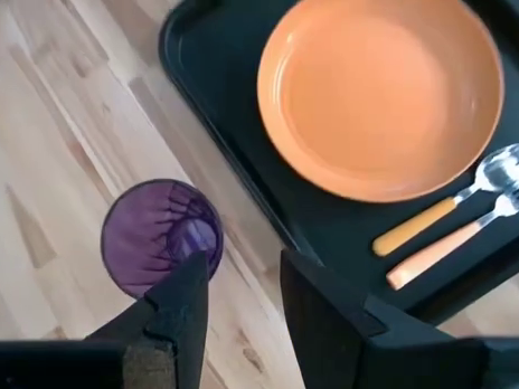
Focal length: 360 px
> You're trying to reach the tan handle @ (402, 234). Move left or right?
right
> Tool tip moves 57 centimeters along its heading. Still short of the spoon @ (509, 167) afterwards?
No.
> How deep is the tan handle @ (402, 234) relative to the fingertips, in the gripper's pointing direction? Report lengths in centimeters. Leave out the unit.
25.4
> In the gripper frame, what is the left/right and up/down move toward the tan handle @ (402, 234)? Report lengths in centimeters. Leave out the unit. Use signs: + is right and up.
[19.0, -11.2]
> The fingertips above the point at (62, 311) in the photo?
Yes.
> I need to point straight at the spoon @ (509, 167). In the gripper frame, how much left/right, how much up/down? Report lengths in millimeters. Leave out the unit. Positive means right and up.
[301, -43]
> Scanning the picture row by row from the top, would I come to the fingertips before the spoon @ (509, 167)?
No.
